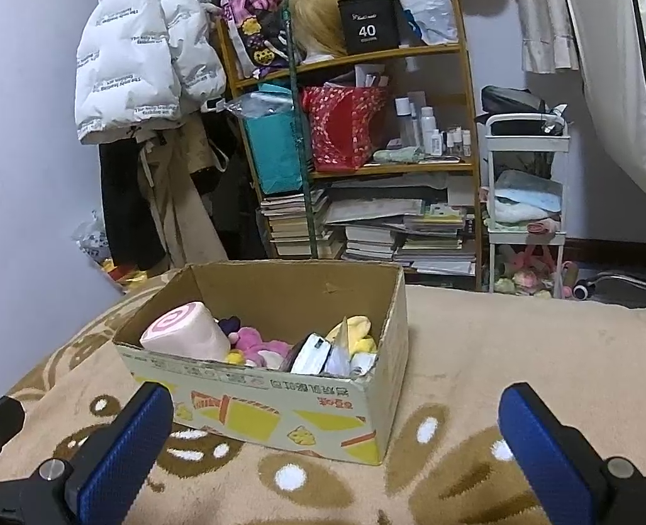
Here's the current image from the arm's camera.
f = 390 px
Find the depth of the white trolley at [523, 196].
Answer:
84.6cm
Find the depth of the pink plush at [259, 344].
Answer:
38.7cm
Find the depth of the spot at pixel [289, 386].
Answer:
25.6cm
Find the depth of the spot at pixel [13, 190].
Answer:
96.9cm
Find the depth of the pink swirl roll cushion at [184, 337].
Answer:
30.0cm
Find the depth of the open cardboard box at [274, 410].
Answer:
28.0cm
